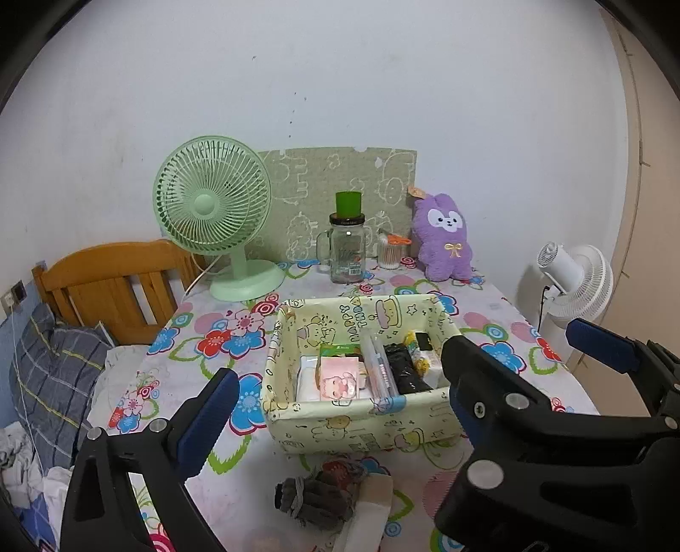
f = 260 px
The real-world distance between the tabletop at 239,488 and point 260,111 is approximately sixty-eight centimetres.
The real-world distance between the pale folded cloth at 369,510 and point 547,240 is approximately ninety-five centimetres.
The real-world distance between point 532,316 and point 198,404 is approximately ninety-nine centimetres.
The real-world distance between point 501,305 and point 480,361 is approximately forty-eight centimetres.
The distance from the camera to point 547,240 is sixty-nine centimetres.
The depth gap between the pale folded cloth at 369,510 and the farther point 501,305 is thirty centimetres.
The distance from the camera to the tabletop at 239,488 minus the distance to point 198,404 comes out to twelve centimetres.
